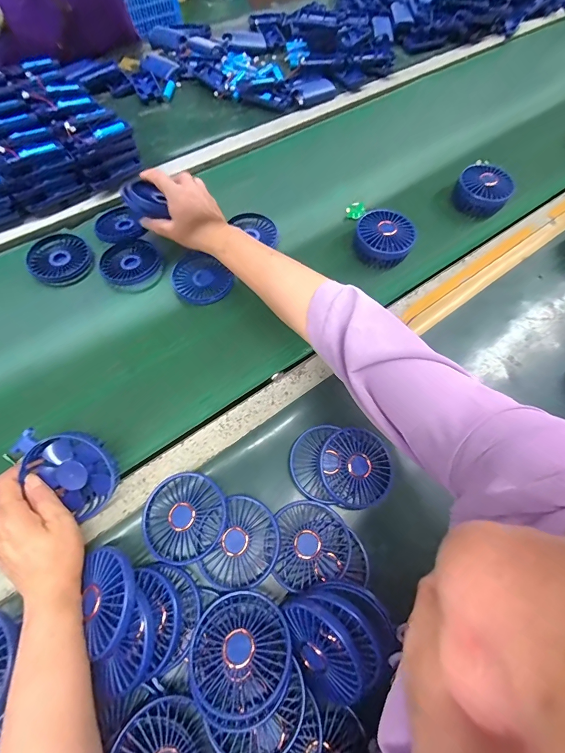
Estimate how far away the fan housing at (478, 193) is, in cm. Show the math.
Opposite edges: (496, 165), (470, 217)
Physical size: about 9.5 cm
Size in the image = sqrt((496 - 470)^2 + (217 - 165)^2) = 58 px
Focal length: about 360 px
Depth = focal length * physical size / size in the image = 360 * 9.5 / 58 = 59.0 cm
